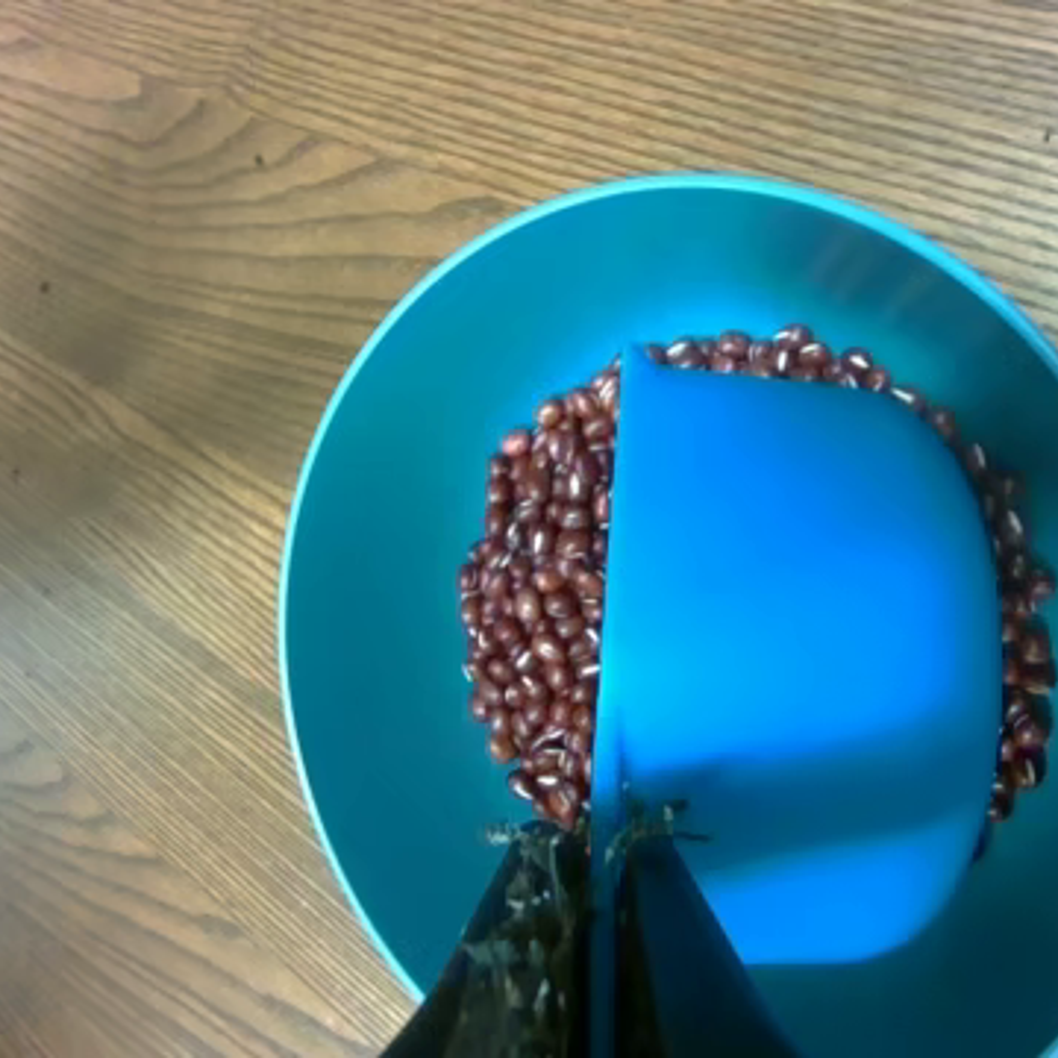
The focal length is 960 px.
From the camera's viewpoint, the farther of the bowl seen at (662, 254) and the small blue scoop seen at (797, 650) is the bowl.
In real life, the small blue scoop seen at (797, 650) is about 6.9 centimetres long.
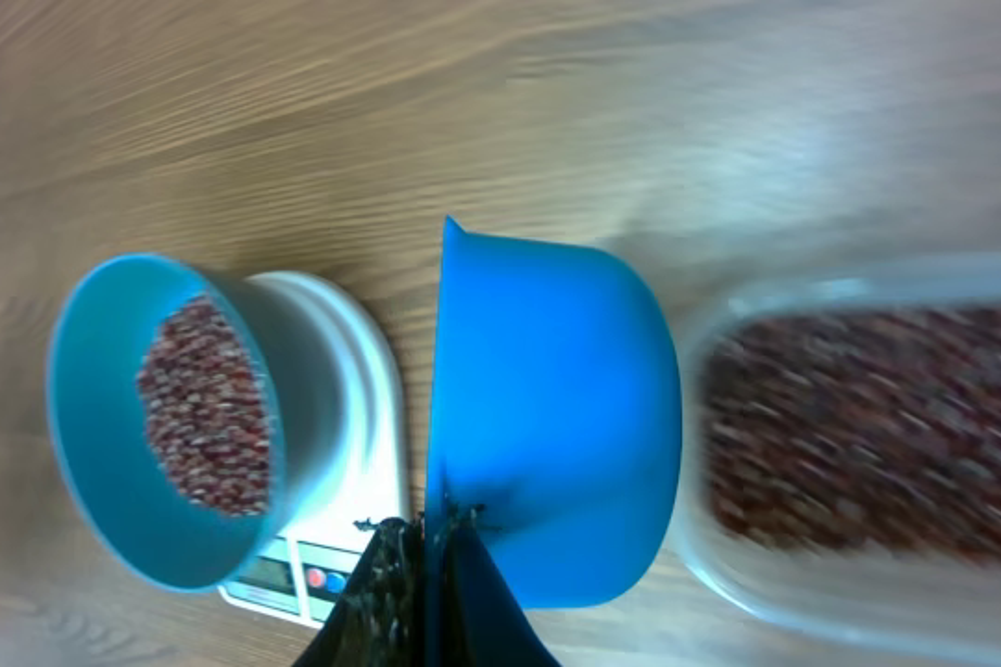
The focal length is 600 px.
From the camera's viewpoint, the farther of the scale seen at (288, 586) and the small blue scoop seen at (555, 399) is the scale.
